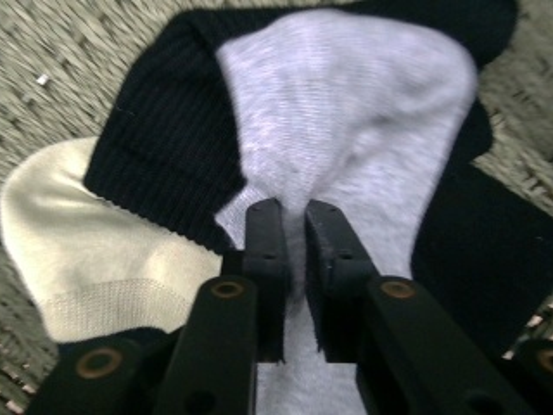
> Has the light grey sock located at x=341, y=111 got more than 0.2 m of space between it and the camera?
no
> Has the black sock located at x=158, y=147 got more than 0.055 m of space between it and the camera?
yes
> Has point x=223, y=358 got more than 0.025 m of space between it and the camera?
yes
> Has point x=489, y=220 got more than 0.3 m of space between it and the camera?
no
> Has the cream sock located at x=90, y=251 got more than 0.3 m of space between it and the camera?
no
